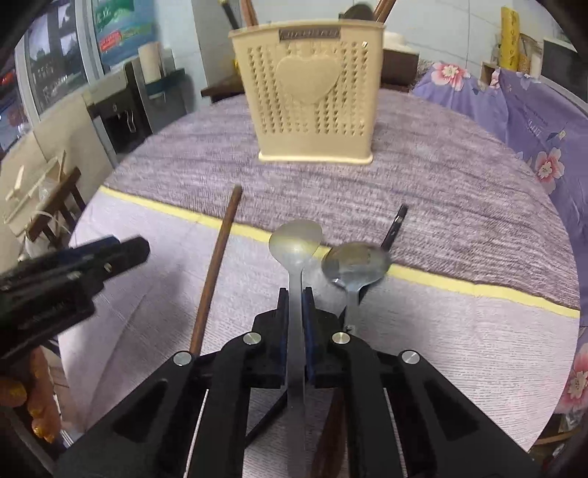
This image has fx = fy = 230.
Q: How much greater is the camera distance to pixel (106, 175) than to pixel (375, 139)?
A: 53.6 centimetres
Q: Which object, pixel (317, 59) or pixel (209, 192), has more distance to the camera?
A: Pixel (209, 192)
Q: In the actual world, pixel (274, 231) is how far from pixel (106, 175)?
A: 116.4 centimetres
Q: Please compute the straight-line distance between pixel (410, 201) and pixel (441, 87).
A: 64.4 centimetres
